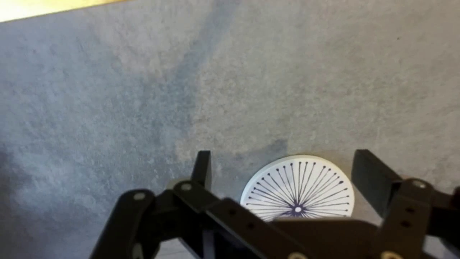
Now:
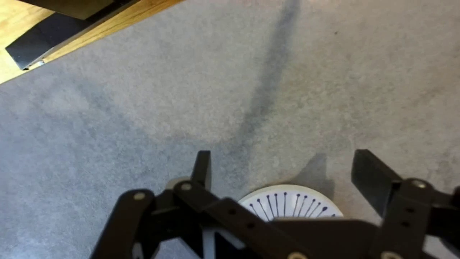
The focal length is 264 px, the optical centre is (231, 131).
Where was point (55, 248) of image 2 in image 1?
[100, 169]
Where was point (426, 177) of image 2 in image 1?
[423, 174]
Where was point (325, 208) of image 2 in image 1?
[341, 181]
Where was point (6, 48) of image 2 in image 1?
out of view
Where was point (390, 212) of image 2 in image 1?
on the gripper
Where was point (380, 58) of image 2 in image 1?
[423, 70]
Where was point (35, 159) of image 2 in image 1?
[105, 86]
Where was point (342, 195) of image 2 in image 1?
hidden
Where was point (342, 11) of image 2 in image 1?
[409, 21]
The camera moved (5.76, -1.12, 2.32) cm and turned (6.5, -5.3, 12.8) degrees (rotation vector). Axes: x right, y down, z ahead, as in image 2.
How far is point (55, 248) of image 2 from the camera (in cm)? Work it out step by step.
Same point in image 1: (100, 169)
Lens distortion: small
Without the rotation = (100, 169) rotated by (-6.5, 5.3, -12.8) degrees = (140, 223)
Parallax in x = 140 − 55 = 85 px
Pixels from centre = 140 − 231 = -91 px
Depth = (focal length × move right − pixels from centre × move ahead) ÷ parallax = (264 × 5.76 − (-91) × 2.32) ÷ 85 = (1520.64 − (-211.12)) ÷ 85 = 1731.76 ÷ 85 = 20.4 cm
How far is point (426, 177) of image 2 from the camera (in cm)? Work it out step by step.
Same point in image 1: (423, 174)
Lens distortion: small
Without the rotation = (423, 174) rotated by (-6.5, 5.3, -12.8) degrees = (476, 159)
Parallax in x = 476 − 426 = 50 px
Pixels from centre = 476 − 231 = 245 px
Depth = (focal length × move right − pixels from centre × move ahead) ÷ parallax = (264 × 5.76 − 245 × 2.32) ÷ 50 = (1520.64 − 568.4) ÷ 50 = 952.24 ÷ 50 = 19.0 cm
